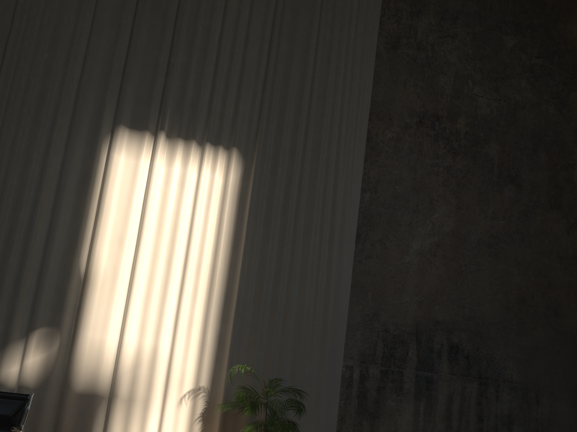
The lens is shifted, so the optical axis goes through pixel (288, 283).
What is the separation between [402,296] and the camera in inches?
292

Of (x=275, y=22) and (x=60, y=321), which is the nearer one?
(x=60, y=321)

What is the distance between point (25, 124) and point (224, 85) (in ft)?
9.03

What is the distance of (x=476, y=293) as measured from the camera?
7636 millimetres

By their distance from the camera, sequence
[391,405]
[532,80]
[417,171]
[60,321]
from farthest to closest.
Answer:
[532,80] → [417,171] → [391,405] → [60,321]

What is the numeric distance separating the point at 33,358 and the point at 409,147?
6160mm

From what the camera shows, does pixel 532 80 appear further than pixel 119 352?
Yes

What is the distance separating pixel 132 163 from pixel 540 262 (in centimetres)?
639

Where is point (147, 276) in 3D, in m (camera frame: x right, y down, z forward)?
(-1.90, -0.09, 6.68)

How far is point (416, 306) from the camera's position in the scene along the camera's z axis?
743cm

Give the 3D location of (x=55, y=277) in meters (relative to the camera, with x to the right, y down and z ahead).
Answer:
(-3.02, -0.08, 6.43)

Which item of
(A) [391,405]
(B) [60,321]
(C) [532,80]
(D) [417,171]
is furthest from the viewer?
(C) [532,80]

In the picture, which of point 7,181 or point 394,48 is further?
point 394,48

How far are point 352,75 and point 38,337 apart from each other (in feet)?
19.0

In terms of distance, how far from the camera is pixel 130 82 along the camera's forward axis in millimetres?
6900

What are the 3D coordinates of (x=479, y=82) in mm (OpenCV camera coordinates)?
(3147, -3303, 8146)

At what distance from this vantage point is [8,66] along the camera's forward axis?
6.64m

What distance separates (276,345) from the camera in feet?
22.3

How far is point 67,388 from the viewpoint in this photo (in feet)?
20.4

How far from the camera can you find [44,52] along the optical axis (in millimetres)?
6799

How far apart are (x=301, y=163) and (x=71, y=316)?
381 cm

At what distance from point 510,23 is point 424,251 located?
436cm

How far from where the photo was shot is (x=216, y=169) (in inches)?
275
